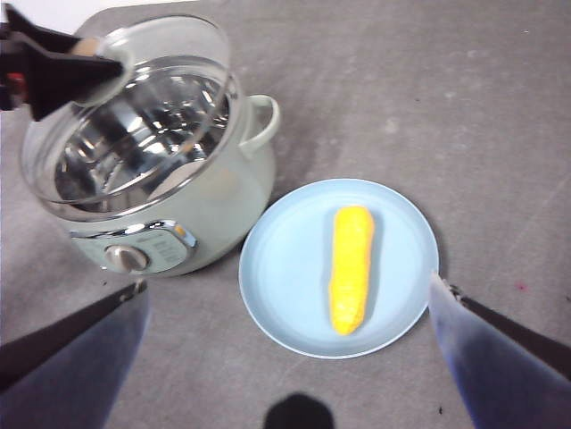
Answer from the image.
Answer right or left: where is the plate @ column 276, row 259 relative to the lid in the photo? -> right
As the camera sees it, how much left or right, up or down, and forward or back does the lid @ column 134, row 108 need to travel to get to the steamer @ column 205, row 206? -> right: 112 mm / down: 122 mm / back: 113 mm
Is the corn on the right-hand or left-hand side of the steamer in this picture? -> right
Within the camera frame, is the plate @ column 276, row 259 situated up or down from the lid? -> down
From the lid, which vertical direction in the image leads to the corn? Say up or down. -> down
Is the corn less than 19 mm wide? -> no
